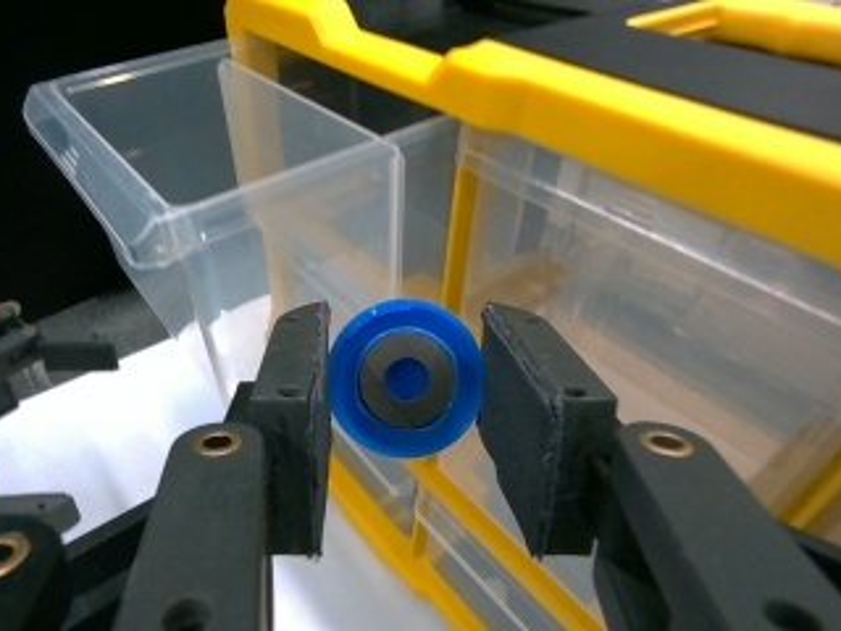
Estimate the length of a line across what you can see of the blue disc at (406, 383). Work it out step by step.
True span ≈ 2.5 cm
Edge pixels: (406, 301), (406, 456)
Span in pixels = 456 - 301 = 155 px
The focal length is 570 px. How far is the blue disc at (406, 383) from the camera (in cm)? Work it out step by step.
Distance = focal length · true span / span in pixels = 570 · 2.5 / 155 = 9.2 cm
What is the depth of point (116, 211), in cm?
14.4
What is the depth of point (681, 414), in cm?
15.8
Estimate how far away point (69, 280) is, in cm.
140.4
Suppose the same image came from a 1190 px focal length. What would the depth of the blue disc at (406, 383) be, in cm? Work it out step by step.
Distance = focal length · true span / span in pixels = 1190 · 2.5 / 155 = 19.2 cm
